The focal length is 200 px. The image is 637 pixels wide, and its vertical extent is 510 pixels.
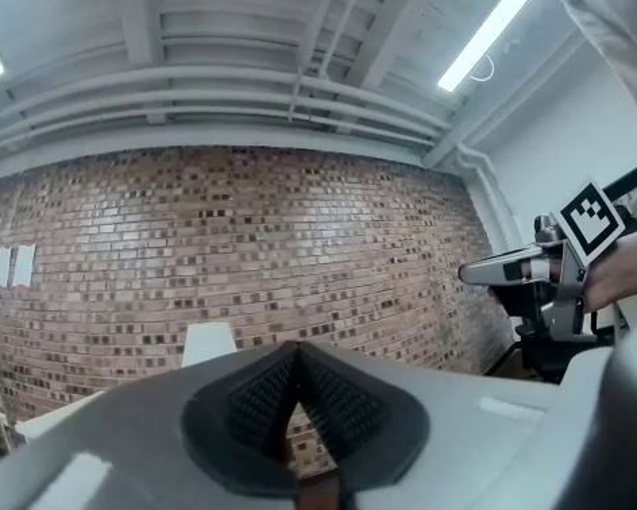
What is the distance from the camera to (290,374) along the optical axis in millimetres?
100

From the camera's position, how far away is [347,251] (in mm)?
1438

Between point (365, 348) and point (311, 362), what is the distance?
132.9cm

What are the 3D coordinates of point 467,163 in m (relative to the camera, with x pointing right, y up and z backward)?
(1.807, 1.049, -2.052)

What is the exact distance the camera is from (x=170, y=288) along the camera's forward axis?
95.4cm

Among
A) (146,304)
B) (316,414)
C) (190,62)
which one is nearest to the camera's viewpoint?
(316,414)

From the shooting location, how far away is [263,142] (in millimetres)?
1486

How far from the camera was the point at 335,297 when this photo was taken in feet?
4.264

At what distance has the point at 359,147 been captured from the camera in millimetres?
1883

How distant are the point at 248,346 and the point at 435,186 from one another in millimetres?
2447

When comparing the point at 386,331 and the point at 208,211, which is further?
the point at 386,331

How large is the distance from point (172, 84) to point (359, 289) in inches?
88.75

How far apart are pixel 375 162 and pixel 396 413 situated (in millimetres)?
2150

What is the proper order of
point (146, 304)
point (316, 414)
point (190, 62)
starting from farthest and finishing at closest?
point (190, 62)
point (146, 304)
point (316, 414)

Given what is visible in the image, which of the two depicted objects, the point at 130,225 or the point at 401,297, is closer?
the point at 130,225

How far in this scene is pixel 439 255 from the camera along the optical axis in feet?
5.924

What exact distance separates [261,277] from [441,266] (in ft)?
5.247

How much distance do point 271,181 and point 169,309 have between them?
1073 millimetres

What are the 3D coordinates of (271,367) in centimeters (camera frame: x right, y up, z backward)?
(-2.1, -5.3, -8.7)

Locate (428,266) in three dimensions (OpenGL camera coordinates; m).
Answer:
(0.962, -0.107, -1.703)

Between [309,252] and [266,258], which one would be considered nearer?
[266,258]

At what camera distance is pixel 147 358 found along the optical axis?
803 mm

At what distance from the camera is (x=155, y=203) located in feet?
3.406
